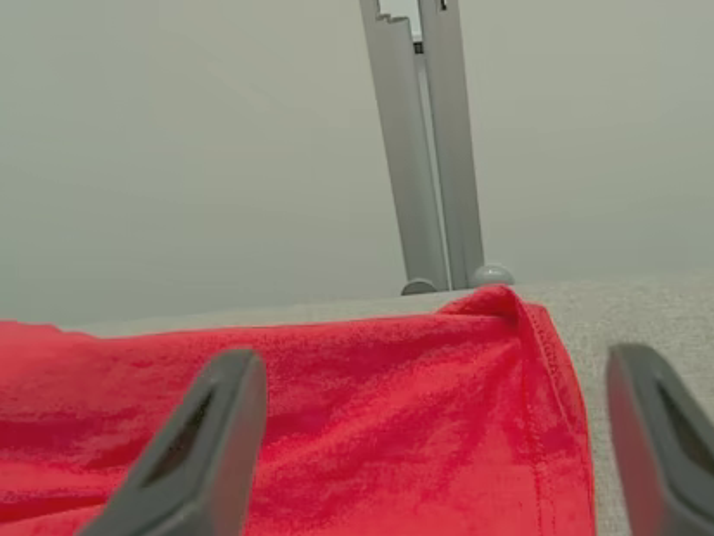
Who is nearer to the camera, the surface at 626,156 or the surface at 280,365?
The surface at 280,365.
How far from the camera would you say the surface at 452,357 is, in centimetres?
31.7 centimetres.
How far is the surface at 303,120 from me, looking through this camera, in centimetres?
73.9 centimetres.
